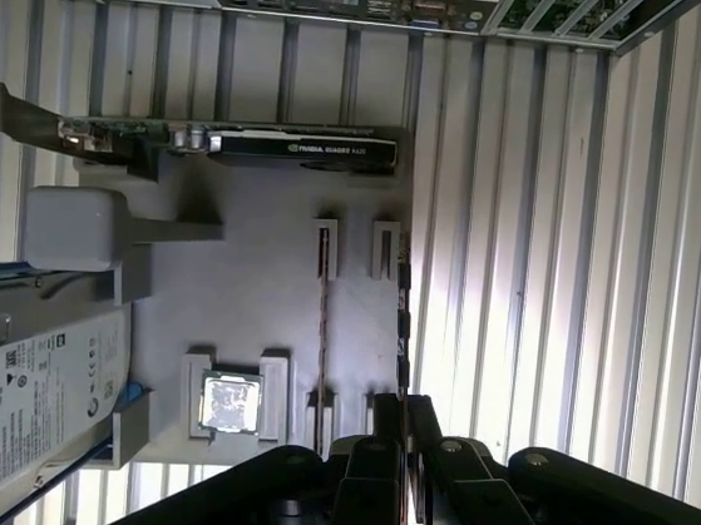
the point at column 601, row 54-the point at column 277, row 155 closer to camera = the point at column 277, row 155
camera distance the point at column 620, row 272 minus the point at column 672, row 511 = 22 centimetres
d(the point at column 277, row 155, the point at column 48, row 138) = 10 centimetres
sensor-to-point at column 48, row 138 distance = 22 centimetres
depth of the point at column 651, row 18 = 25 centimetres
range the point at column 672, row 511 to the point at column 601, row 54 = 29 centimetres
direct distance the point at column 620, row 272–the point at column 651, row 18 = 15 centimetres
